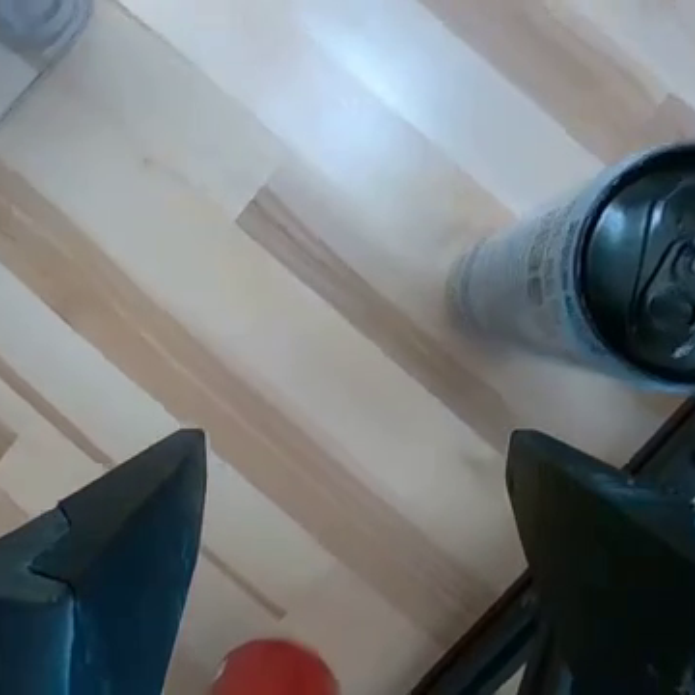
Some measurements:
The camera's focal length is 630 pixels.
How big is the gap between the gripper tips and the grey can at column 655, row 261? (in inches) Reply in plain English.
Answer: The gap from the gripper tips to the grey can at column 655, row 261 is around 3.3 in.
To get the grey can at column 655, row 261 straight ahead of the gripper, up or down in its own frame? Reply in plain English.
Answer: For pointing at the grey can at column 655, row 261, the required vertical shift in the gripper frame is up.
